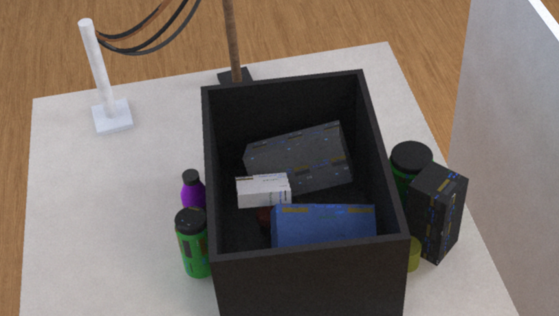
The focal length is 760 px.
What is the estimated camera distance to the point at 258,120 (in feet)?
4.753

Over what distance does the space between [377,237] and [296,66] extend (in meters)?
0.722

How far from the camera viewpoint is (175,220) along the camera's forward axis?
1.277 meters

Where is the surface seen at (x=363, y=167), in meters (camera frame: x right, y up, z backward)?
(0.160, -0.018, -1.448)

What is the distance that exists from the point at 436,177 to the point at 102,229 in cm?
63.6

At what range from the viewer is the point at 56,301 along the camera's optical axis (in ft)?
4.408

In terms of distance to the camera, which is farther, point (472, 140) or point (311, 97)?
point (472, 140)

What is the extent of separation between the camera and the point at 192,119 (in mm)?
1656

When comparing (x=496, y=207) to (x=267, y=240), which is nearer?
(x=267, y=240)

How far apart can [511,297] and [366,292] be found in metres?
0.786

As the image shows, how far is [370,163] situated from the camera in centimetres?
134.7

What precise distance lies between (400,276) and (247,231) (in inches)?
13.67

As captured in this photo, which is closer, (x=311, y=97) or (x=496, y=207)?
(x=311, y=97)

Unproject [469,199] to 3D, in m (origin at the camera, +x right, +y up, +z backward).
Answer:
(0.511, -0.112, -2.045)

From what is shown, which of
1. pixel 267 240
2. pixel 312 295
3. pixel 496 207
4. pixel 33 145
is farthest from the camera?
pixel 496 207

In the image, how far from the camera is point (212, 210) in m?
1.181

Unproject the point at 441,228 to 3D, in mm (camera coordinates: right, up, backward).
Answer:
(273, -118, -1274)

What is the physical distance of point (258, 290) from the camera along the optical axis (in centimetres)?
117.5

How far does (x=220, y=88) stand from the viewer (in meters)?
1.383

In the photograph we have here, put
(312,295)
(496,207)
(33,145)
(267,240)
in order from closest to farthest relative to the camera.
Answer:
(312,295)
(267,240)
(33,145)
(496,207)

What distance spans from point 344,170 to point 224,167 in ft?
0.988

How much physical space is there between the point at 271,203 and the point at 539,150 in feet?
2.033

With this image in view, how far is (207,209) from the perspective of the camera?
1184mm
